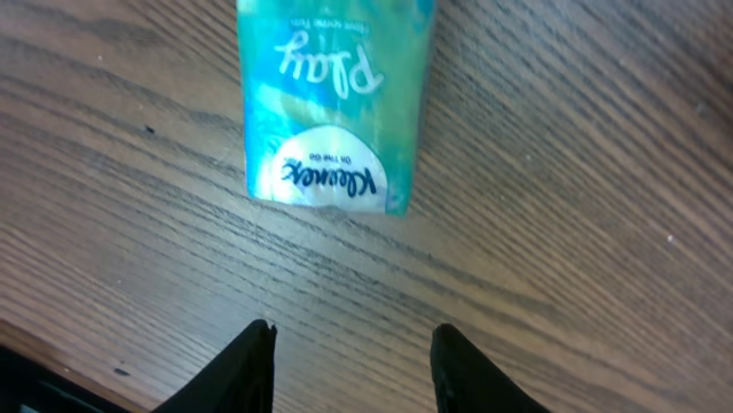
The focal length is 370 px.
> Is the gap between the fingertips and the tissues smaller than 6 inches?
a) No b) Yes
b
